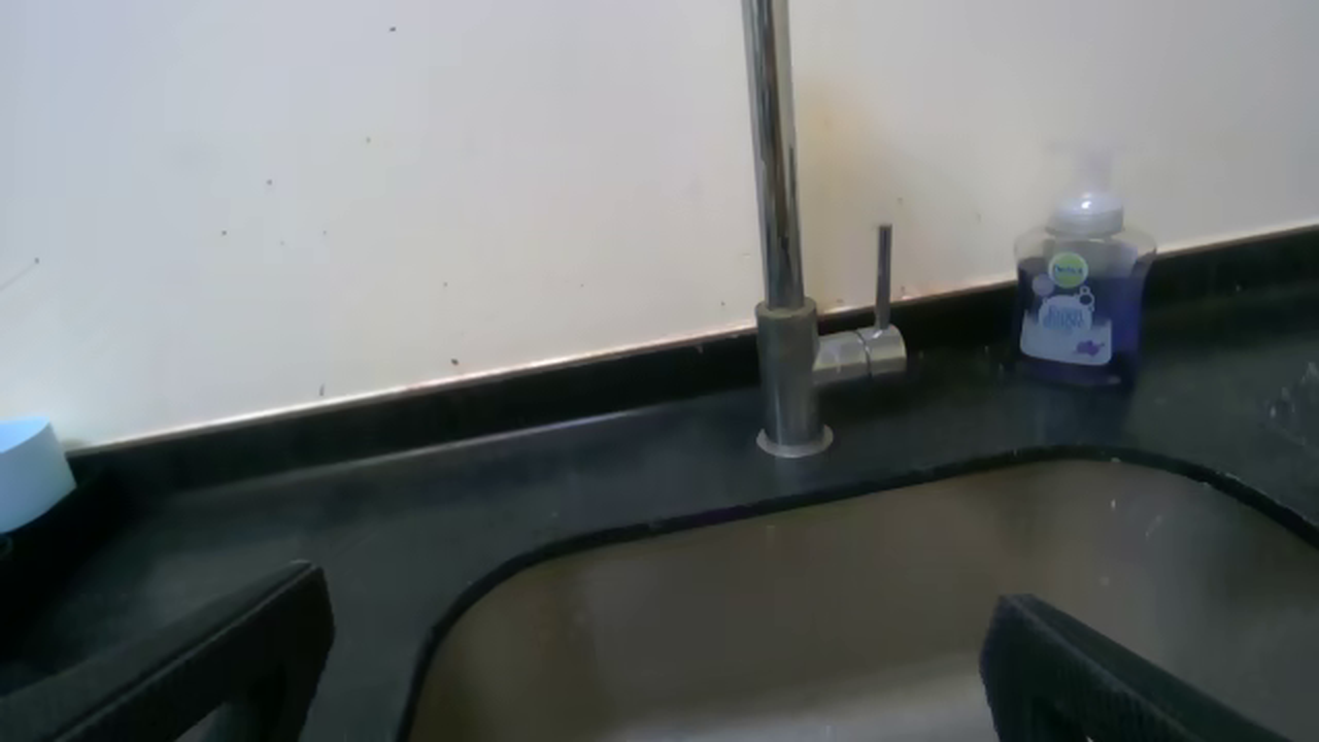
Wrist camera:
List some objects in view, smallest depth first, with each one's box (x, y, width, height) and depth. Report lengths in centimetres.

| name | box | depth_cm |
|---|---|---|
| metal sink faucet | [742, 0, 165, 458] | 42.4 |
| metal sink basin | [410, 462, 909, 280] | 42.9 |

